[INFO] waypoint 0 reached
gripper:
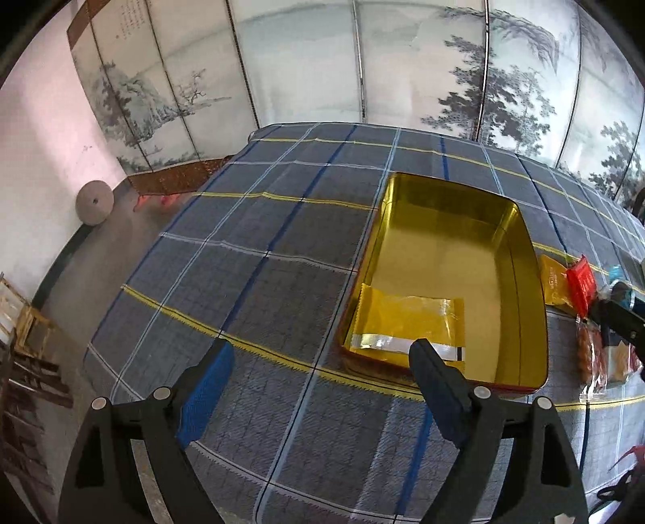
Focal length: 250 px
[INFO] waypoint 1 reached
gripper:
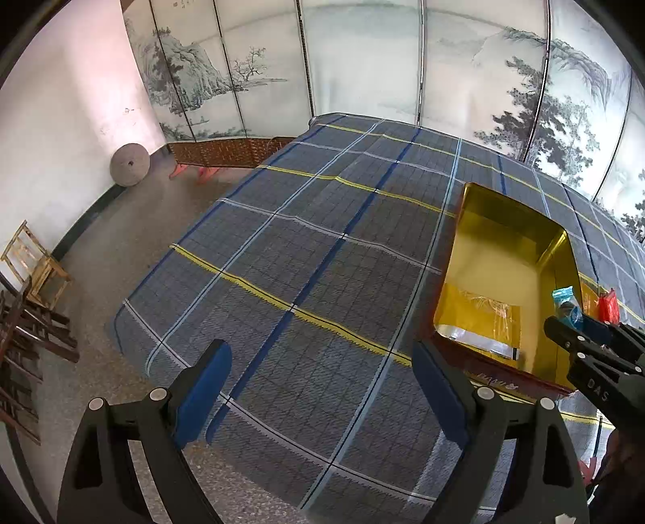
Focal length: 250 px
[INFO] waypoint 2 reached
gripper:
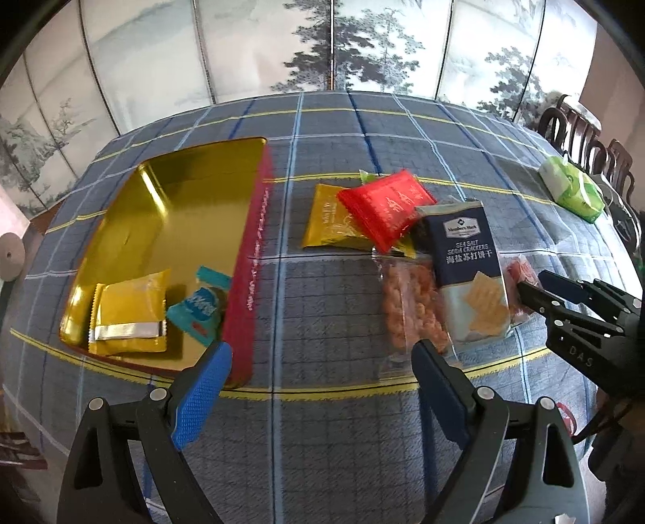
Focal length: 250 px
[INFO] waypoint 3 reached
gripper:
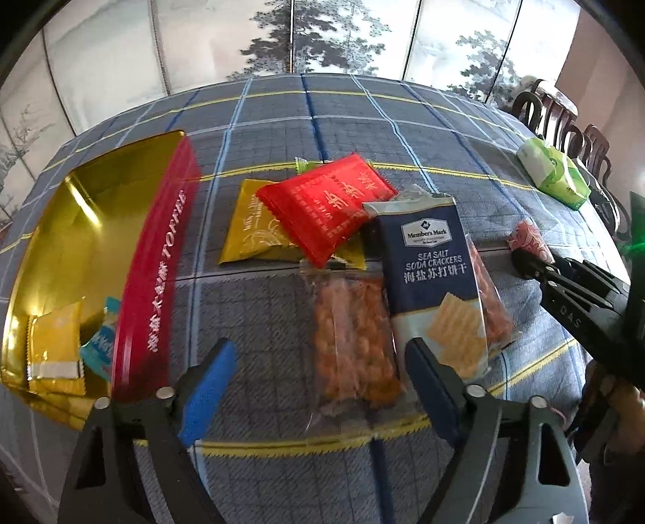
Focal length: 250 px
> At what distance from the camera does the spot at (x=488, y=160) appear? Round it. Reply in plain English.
The camera is 27 centimeters from the spot at (x=488, y=160).
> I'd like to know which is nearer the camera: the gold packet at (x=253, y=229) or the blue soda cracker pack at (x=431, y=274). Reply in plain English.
Should be the blue soda cracker pack.
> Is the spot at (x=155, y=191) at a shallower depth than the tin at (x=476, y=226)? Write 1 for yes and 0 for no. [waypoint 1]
0
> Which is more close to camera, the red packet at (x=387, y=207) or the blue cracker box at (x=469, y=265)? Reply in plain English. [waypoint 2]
The blue cracker box is nearer.
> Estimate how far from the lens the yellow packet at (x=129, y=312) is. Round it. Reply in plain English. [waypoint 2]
The depth is 16 centimeters.
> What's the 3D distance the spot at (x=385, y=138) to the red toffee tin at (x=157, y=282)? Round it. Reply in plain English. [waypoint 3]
It's about 27 centimeters.
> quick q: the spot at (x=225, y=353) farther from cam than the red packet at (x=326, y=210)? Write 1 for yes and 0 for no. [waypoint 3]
0
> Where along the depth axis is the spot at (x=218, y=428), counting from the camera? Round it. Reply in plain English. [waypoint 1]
It's 17 centimeters away.
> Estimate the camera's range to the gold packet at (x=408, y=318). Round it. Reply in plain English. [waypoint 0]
I'd say 20 centimeters.
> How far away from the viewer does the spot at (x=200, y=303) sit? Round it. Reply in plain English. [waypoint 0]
26 centimeters from the camera.
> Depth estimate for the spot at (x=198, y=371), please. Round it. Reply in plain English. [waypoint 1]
Maybe 8 centimeters.
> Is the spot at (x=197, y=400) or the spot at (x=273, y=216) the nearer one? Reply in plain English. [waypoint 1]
The spot at (x=197, y=400), I think.
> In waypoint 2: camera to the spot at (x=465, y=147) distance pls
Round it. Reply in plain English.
32 centimeters.
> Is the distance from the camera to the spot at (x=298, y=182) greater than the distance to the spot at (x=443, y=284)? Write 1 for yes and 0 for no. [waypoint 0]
1
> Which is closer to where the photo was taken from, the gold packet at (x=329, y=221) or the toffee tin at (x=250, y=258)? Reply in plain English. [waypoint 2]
The toffee tin is nearer the lens.
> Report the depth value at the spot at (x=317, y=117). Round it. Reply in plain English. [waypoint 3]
Maybe 27 centimeters.
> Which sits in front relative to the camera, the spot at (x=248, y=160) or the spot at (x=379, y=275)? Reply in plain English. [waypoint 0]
The spot at (x=379, y=275).
